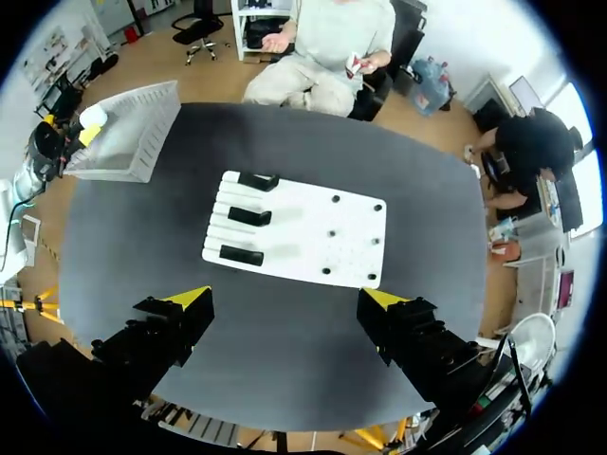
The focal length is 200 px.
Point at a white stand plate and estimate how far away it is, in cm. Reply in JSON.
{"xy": [321, 237], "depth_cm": 32.1}
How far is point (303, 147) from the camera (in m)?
0.368
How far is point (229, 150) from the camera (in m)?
0.359
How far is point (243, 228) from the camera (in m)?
0.316
